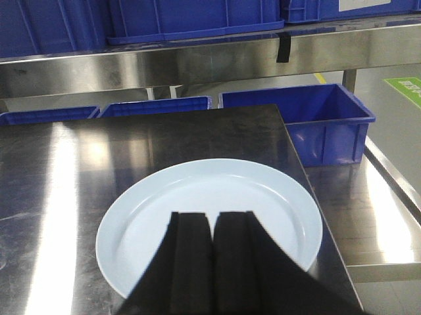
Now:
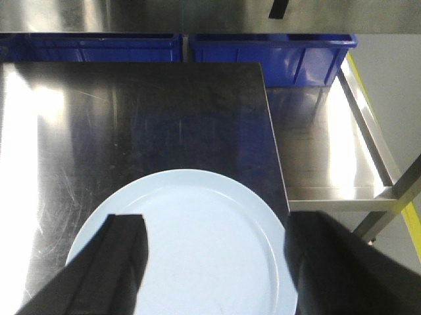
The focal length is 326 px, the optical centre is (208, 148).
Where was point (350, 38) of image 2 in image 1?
[367, 114]
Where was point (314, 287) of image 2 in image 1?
on the gripper
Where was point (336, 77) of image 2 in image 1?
[363, 154]
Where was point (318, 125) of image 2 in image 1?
[353, 196]
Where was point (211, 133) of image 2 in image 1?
[234, 145]
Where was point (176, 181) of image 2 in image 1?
[203, 171]
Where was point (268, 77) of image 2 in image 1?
hidden
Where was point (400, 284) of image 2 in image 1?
on the gripper
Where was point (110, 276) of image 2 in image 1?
on the gripper
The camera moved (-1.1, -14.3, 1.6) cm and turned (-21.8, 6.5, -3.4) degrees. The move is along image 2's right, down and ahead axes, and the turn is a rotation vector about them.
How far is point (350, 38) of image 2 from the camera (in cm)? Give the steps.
Match in image 1: (367, 114)
Lens distortion: small
Without the rotation = (367, 114) rotated by (21.8, -6.5, 3.4) degrees = (344, -8)
Disparity in y = -8 − 38 = -46 px
Pixels from centre = -8 − 148 = -156 px
Depth = (focal length × move down − pixels from centre × move ahead) ÷ disparity = (326 × (-14.3) − (-156) × 1.6) ÷ (-46) = (-4661.8 − (-249.6)) ÷ (-46) = -4412.2 ÷ (-46) = 95.9 cm
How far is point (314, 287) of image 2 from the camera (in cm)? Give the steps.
Match in image 1: it moves with the camera, so can't triangulate
Depth ≈ 8.4 cm
